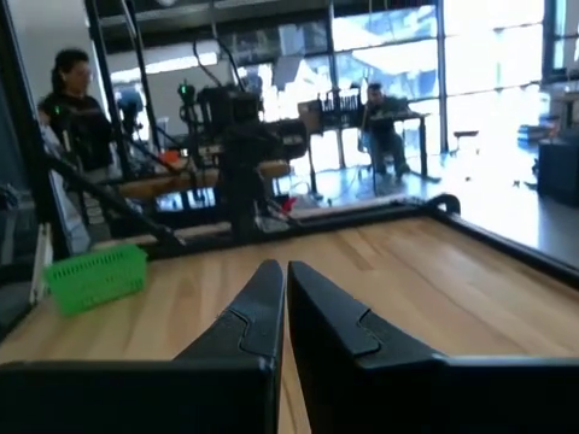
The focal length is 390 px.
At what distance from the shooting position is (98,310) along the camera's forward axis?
56.3cm

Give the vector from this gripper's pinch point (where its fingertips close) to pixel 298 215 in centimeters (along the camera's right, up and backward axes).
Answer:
(1.7, 2.3, -76.2)

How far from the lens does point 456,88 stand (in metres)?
4.579

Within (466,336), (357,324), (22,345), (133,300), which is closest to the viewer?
(357,324)

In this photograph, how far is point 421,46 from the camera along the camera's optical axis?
4.534m

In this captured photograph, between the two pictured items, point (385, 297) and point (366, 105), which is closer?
point (385, 297)

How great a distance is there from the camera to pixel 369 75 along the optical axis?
4.599 metres

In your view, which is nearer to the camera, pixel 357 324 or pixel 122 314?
pixel 357 324

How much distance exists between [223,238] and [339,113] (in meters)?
3.679

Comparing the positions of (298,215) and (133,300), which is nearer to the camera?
(133,300)

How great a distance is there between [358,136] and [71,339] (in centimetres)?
405.0

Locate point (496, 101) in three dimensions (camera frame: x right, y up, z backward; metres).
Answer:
(2.286, 1.282, -4.568)

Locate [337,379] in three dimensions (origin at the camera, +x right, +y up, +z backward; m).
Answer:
(0.008, -0.027, -0.067)

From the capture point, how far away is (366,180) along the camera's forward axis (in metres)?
4.189

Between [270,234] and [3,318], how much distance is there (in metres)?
0.471

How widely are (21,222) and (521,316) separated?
237.4 centimetres

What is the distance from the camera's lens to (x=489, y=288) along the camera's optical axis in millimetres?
511

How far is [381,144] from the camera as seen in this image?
168.65 inches

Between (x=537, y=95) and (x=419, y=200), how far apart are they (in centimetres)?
406.9

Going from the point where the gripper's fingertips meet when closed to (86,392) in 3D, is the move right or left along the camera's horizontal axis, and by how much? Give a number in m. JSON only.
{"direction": "left", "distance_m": 0.018}

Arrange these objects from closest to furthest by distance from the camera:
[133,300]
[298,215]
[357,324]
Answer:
[357,324] → [133,300] → [298,215]

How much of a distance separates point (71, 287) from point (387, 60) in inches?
183.19

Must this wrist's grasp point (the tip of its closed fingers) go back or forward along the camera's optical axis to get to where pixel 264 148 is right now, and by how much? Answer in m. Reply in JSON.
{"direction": "forward", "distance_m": 0.466}

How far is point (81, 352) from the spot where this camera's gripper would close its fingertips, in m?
0.451

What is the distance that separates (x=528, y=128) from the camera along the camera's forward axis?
412.9 centimetres

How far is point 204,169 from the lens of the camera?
1.929 feet

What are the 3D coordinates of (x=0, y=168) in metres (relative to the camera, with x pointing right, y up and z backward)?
(-2.571, 0.436, -3.261)
